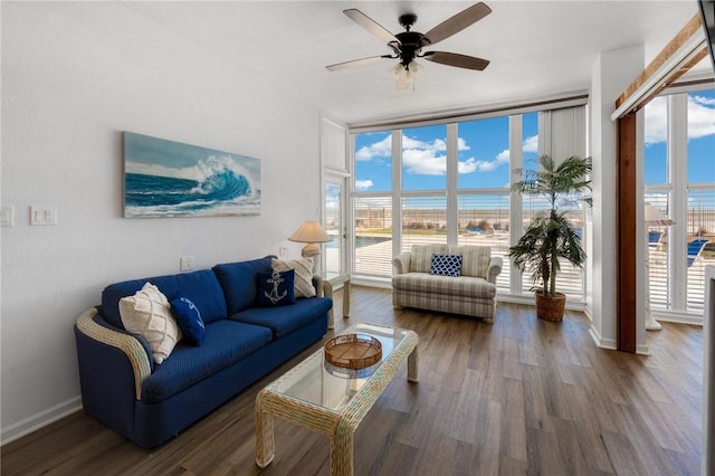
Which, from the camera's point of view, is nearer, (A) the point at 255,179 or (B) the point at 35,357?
(B) the point at 35,357

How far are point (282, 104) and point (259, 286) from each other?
2.43 m

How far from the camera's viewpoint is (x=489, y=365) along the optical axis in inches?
112

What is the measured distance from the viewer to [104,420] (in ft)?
6.81

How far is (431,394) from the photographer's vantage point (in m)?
2.40

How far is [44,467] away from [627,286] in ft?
14.9

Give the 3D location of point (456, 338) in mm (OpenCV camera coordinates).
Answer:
(1071, 1083, 3482)

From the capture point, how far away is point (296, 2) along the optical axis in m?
2.45

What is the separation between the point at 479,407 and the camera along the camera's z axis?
2.25 m

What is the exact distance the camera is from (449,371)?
9.04ft

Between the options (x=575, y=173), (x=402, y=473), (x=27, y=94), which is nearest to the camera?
(x=402, y=473)

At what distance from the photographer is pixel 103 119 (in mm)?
2367

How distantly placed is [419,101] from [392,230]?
7.12ft

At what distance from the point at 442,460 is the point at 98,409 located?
218cm

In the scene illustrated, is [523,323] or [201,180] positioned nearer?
[201,180]

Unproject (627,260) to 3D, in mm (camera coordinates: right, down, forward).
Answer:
(2553, 217, 3041)

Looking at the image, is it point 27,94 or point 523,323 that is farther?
point 523,323

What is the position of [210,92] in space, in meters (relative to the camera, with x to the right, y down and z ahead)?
(-1.46, -1.45, 3.19)

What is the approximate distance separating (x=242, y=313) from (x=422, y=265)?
2787mm

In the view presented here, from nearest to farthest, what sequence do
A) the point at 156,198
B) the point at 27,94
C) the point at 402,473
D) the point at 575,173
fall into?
the point at 402,473
the point at 27,94
the point at 156,198
the point at 575,173

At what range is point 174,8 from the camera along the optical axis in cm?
248

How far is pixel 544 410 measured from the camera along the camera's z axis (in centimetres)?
220

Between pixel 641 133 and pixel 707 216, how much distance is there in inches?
71.7
